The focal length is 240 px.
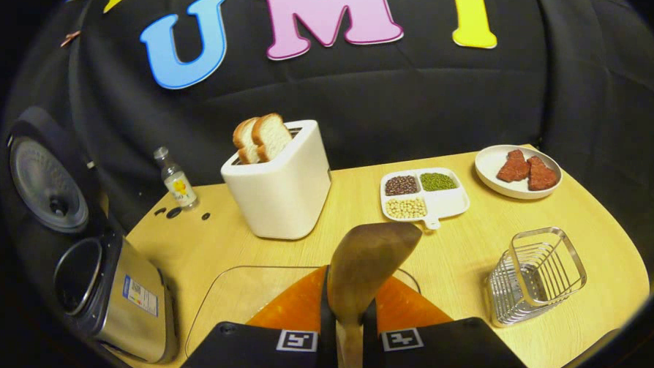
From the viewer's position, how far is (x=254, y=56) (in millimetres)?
489

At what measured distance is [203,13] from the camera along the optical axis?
15.39 inches

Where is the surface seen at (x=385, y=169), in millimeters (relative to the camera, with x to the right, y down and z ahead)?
(138, -38, 543)

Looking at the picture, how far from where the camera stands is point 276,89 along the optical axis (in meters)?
0.54

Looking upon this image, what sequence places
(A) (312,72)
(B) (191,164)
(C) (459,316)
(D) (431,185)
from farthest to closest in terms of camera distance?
(B) (191,164) > (A) (312,72) > (D) (431,185) > (C) (459,316)

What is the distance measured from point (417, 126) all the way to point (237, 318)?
653 millimetres

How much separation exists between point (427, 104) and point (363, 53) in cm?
24.1

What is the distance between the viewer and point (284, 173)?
32.7cm

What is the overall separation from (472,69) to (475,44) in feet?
0.30

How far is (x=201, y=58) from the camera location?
47.5 centimetres

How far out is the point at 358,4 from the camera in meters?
0.41

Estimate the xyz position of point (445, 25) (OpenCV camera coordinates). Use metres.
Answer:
(0.316, -0.487, 0.439)

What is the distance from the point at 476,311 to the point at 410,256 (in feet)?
0.45

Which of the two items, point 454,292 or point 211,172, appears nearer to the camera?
point 454,292

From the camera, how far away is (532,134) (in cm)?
61.6

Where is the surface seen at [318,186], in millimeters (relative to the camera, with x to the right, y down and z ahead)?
(-16, 5, 440)

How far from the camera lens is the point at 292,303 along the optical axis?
9.5 cm

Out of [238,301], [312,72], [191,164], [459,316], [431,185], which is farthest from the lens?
[191,164]

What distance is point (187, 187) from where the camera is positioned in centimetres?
51.8

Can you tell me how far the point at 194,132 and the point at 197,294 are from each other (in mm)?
504

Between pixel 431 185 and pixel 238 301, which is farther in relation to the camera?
pixel 431 185

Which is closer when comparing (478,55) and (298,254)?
(298,254)

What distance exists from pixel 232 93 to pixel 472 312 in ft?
2.30
